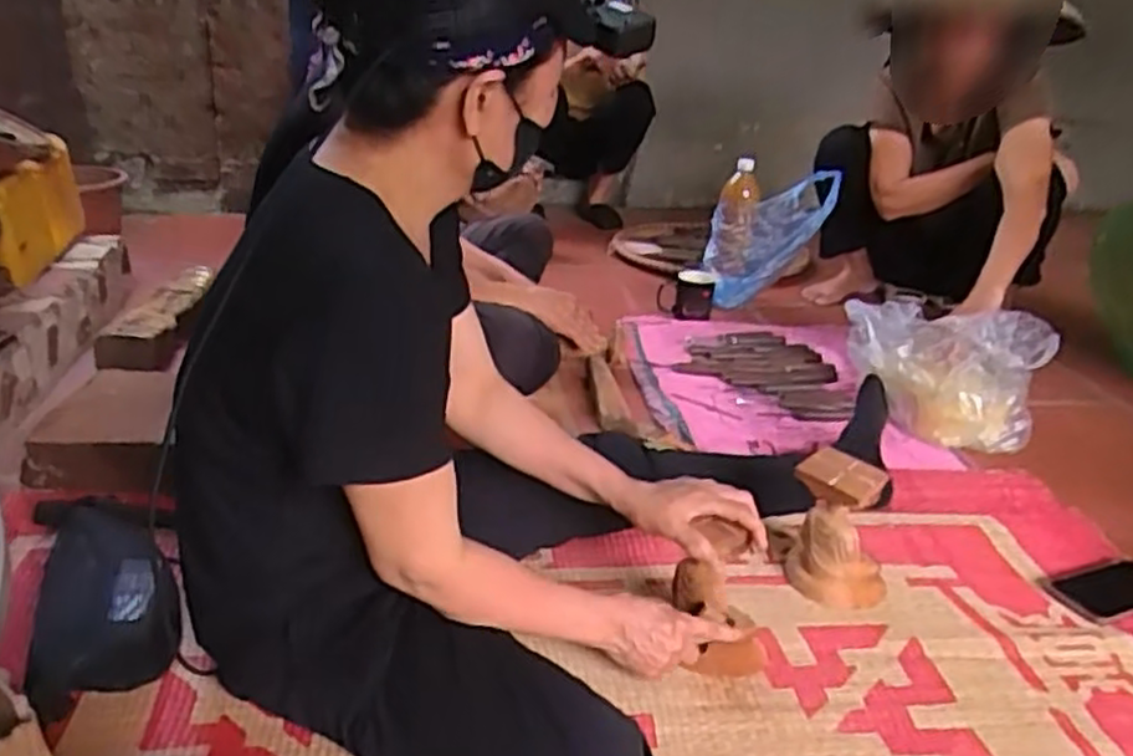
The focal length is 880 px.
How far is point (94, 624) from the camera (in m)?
0.941
